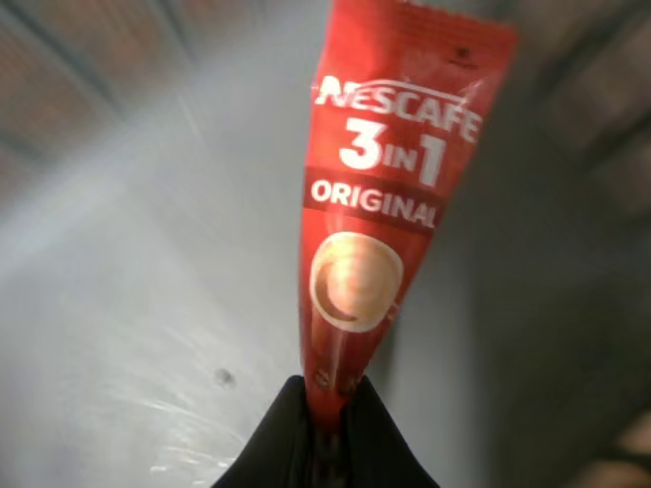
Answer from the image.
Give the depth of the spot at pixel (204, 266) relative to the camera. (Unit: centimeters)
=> About 17.7cm.
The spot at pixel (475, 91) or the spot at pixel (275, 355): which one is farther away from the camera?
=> The spot at pixel (275, 355).
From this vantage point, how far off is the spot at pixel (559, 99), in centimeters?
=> About 17.4cm.
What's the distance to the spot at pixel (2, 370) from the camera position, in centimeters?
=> About 17.3cm.
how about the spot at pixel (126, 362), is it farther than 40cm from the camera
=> No.
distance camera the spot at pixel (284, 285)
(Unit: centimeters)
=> About 17.7cm.
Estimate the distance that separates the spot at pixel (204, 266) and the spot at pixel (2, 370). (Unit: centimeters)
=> About 9.1cm.
